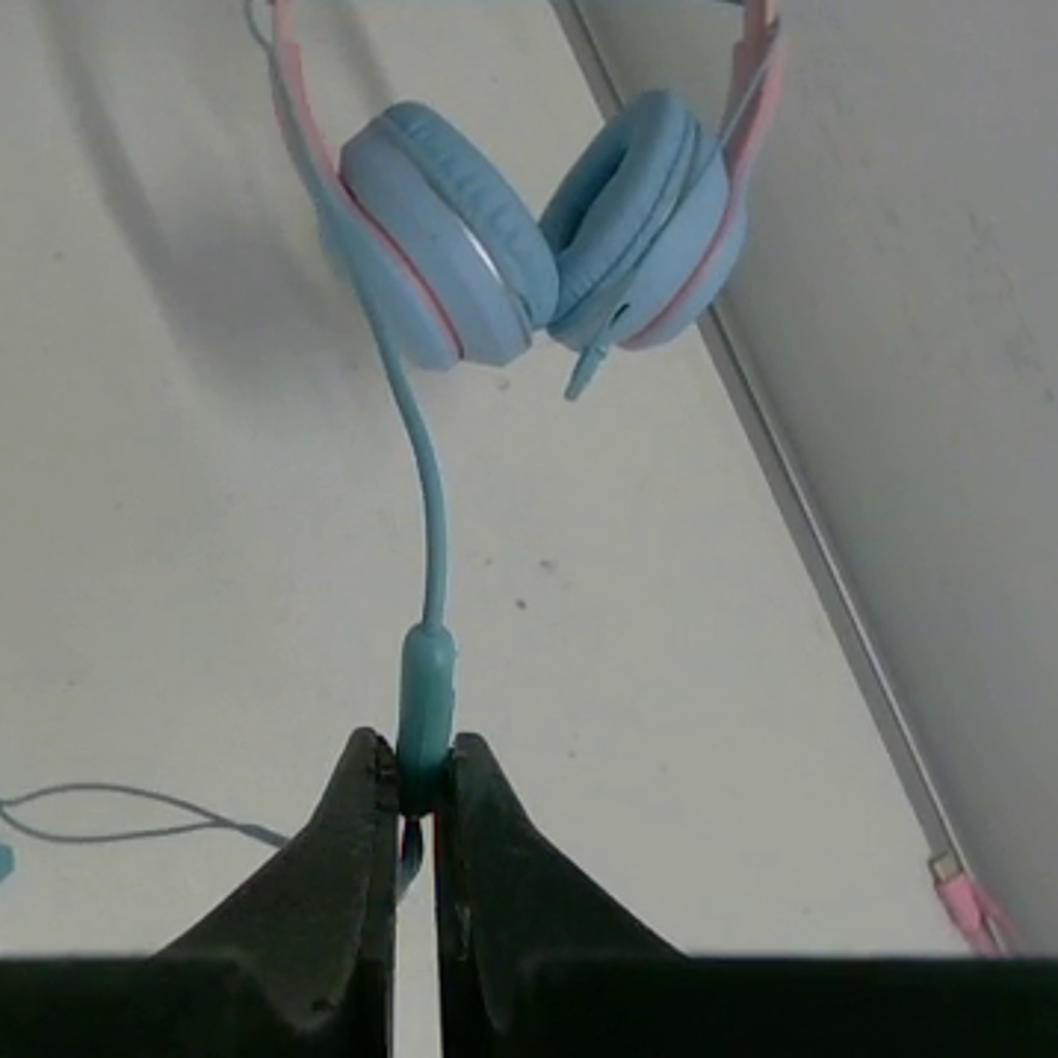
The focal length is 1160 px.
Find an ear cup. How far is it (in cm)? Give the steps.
Location: (412, 172)
Opposite edges: (382, 112), (508, 363)
Span in pixels = sqrt((508 - 382)**2 + (363 - 112)**2) = 281 px
Real span ~ 8.7 cm
Depth = focal length * real span / span in pixels = 1160 * 8.7 / 281 = 35.9 cm
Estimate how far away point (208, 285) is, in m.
0.472
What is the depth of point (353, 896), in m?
0.090
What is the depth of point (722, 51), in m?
0.673
